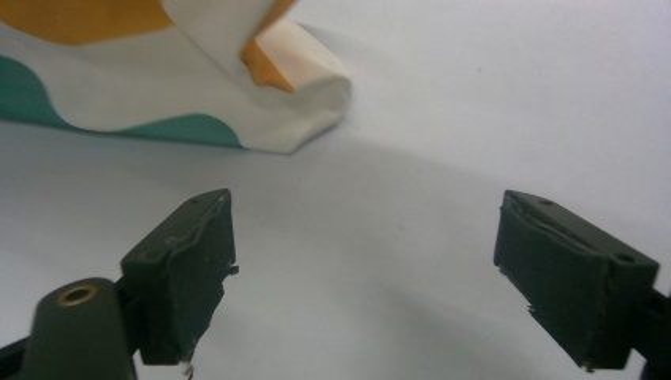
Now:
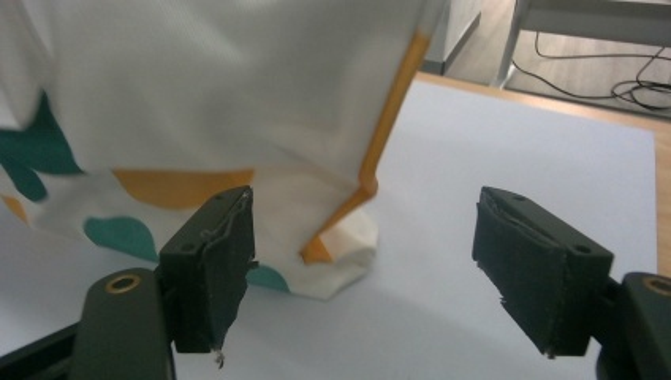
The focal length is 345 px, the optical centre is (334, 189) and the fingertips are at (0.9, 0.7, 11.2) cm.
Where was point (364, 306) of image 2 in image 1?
[340, 159]
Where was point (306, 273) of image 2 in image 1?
[261, 118]
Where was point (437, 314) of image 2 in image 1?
[431, 159]
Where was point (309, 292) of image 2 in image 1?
[267, 144]
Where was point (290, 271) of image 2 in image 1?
[240, 115]
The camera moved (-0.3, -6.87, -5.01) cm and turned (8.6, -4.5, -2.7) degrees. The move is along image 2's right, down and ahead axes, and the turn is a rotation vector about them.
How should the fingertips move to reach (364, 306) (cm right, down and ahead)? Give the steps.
Same point in image 1: (340, 159)
Lens distortion: small
With the camera's turn undone = (340, 159) rotated by (-8.6, 4.5, 2.7) degrees = (367, 212)
Parallax in y = 212 - 306 = -94 px
Pixels from centre = 212 - 189 = 23 px
Depth = (focal length · move down - pixels from centre · move ahead) / parallax = (345 · (-6.87) - 23 · (-5.01)) / (-94) = (-2370.15 - (-115.23)) / (-94) = -2254.92 / (-94) = 24.0 cm
Right of the camera = (x - centre x) · depth / focal length = (364 - 334) · 24.0 / 345 = 2.1 cm
Down from the camera = (y - centre y) · depth / focal length = (306 - 189) · 24.0 / 345 = 8.1 cm
From the fingertips = (right, down, depth) - fingertips = (2.1, 8.1, 24.0) - (0.9, 0.7, 11.2) = (1.2, 7.4, 12.8) cm
Would closing now pinch that exact spot? no
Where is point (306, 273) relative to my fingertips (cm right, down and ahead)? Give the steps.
Same point in image 1: (261, 118)
Lens distortion: small
With the camera's turn undone = (261, 118) rotated by (-8.6, 4.5, 2.7) degrees = (292, 169)
Parallax in y = 169 - 273 = -104 px
Pixels from centre = 169 - 189 = -20 px
Depth = (focal length · move down - pixels from centre · move ahead) / parallax = (345 · (-6.87) - (-20) · (-5.01)) / (-104) = (-2370.15 - 100.2) / (-104) = -2470.35 / (-104) = 23.8 cm
Right of the camera = (x - centre x) · depth / focal length = (306 - 334) · 23.8 / 345 = -1.9 cm
Down from the camera = (y - centre y) · depth / focal length = (273 - 189) · 23.8 / 345 = 5.8 cm
From the fingertips = (right, down, depth) - fingertips = (-1.9, 5.8, 23.8) - (0.9, 0.7, 11.2) = (-2.8, 5.1, 12.6) cm
Would closing now pinch that exact spot? no
